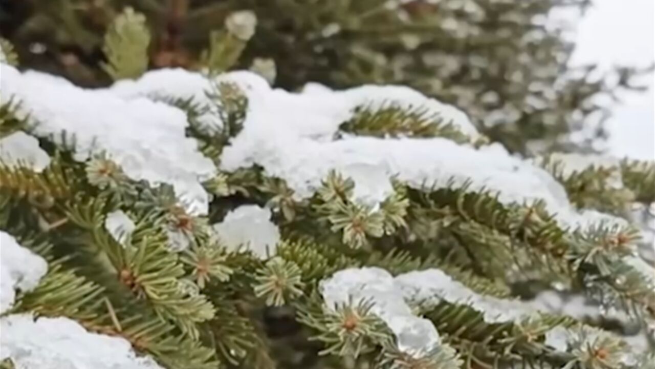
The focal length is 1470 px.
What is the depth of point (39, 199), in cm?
72.6
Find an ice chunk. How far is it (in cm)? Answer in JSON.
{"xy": [249, 230], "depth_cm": 72.5}
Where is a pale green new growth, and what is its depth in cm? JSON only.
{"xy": [127, 46], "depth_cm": 88.8}
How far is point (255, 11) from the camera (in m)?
1.033
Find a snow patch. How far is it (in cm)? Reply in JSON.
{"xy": [459, 294], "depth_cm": 72.3}
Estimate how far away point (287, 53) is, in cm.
104.9
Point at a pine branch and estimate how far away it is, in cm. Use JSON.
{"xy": [401, 123], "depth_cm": 82.1}
